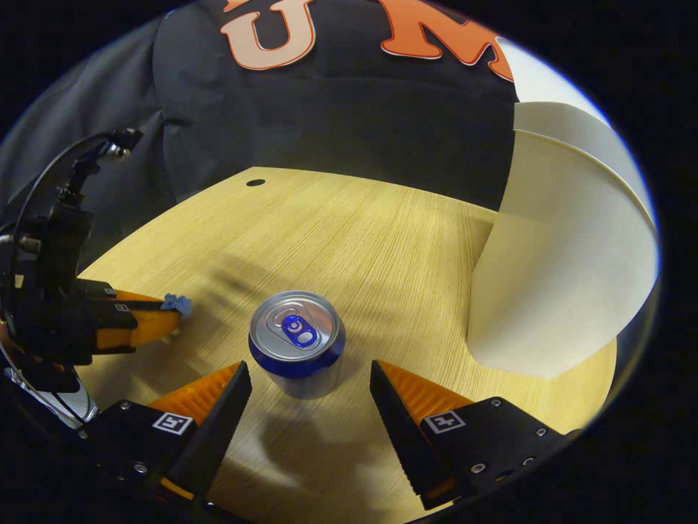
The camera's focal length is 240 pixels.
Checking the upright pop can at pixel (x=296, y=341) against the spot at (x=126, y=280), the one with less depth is the upright pop can at pixel (x=296, y=341).
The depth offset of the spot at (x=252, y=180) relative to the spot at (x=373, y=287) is 0.285 meters.
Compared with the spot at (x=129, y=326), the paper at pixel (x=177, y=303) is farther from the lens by 0.080 meters.
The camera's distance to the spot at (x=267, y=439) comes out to 0.137 meters.
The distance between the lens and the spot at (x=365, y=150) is 0.511 meters.
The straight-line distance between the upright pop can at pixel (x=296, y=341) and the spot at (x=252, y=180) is 0.597 meters.
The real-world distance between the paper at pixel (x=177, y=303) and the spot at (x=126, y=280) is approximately 0.204 meters.
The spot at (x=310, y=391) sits 0.148 meters from the camera.
